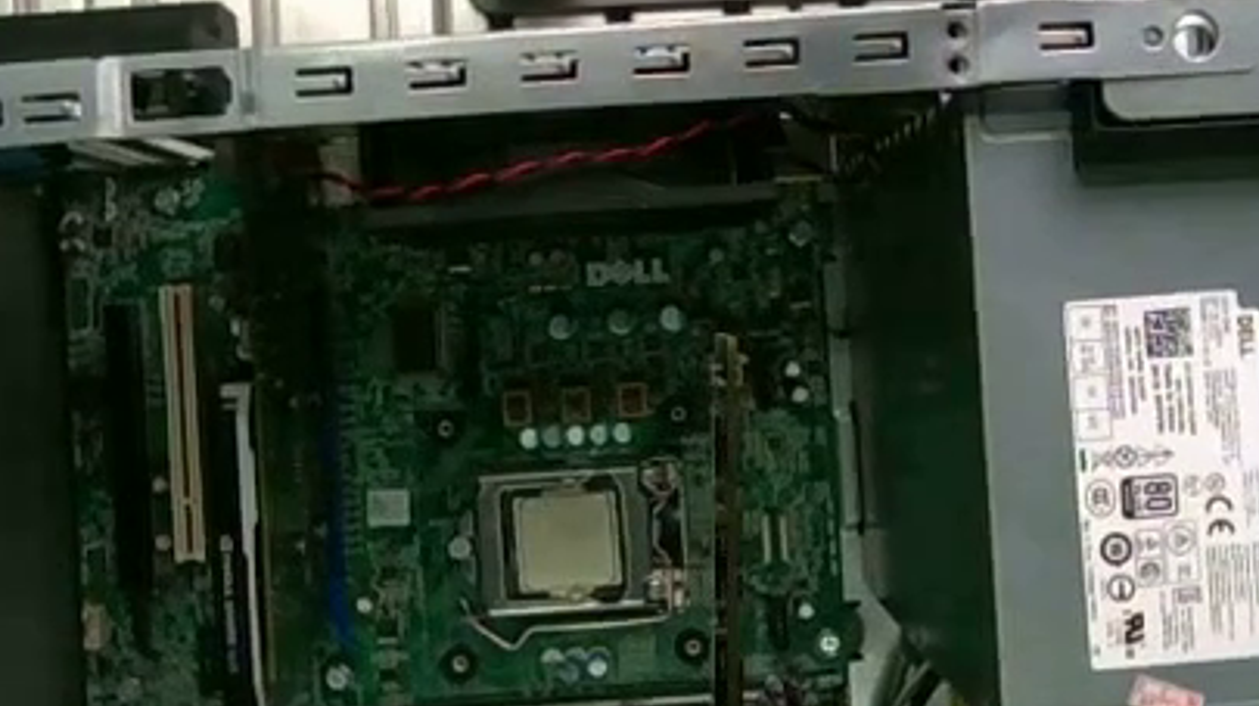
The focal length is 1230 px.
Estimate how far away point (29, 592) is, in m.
0.351
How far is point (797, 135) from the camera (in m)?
0.385
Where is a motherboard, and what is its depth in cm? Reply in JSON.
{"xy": [393, 464], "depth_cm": 39.4}
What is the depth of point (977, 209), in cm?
25.8
